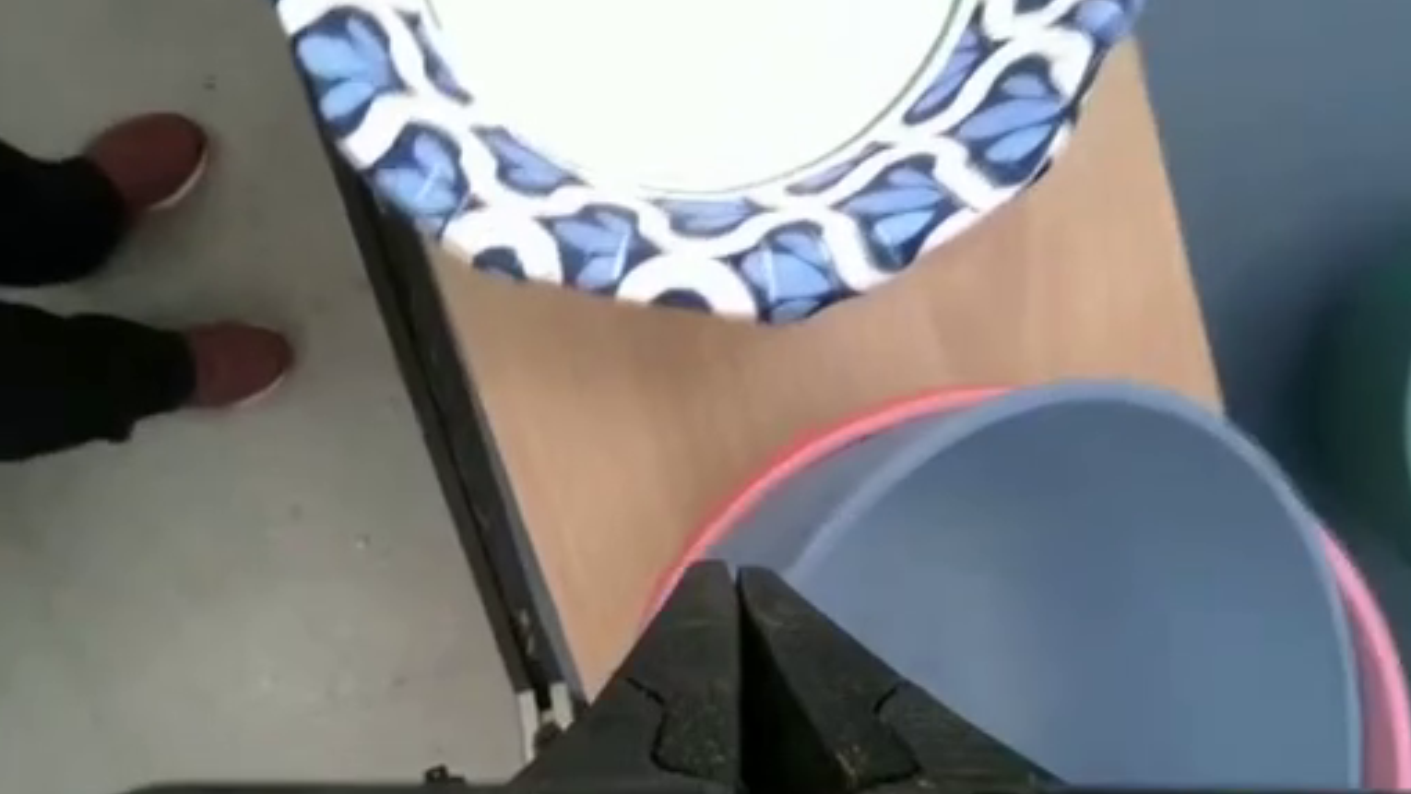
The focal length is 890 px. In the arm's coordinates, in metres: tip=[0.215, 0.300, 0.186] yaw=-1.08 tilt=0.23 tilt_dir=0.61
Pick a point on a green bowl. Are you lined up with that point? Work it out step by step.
Green bowl: at (1409, 408)
Going straight down, the gripper lands at: (701, 452)
Gap right in the picture: about 0.182 m
Gap up in the picture: about 0.015 m
Picture right, in the arm's axes = (cos(yaw), sin(yaw)) = (cos(-1.08), sin(-1.08)) = (0.471, -0.882)
Picture up, in the arm's axes = (-sin(yaw), cos(yaw)) = (0.882, 0.471)
Move = gap right * picture right + gap up * picture up = 0.182 * (0.471, -0.882) + 0.015 * (0.882, 0.471) = (0.099, -0.153) m
Goal = tip + move = (0.215, 0.300) + (0.099, -0.153) = (0.314, 0.147) m
Length of the move = sqrt(0.099^2 + (-0.153)^2) = 0.182 m
Lined up (within 0.02 m)? 0.182 >= 0.02, so no
